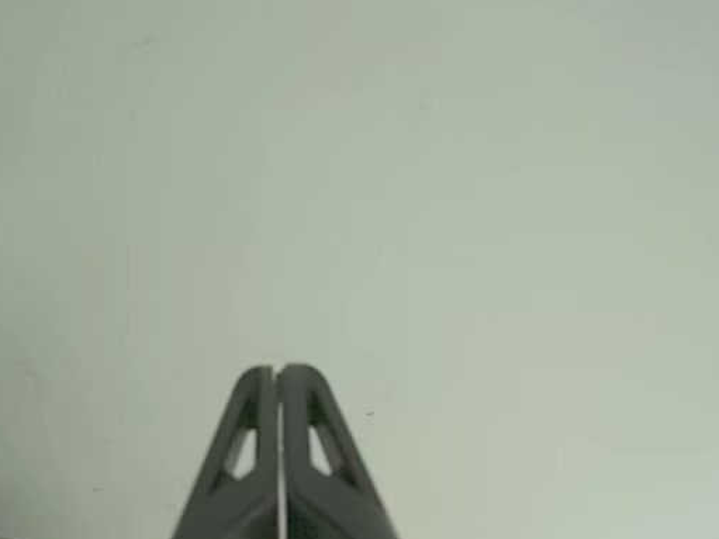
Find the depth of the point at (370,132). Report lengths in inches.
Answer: 24.9
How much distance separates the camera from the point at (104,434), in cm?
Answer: 78.3
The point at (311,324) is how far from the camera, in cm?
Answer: 72.8
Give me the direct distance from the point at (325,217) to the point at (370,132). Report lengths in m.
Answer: 0.090
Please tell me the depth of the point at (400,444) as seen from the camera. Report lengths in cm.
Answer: 82.4
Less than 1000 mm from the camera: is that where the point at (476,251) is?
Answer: Yes
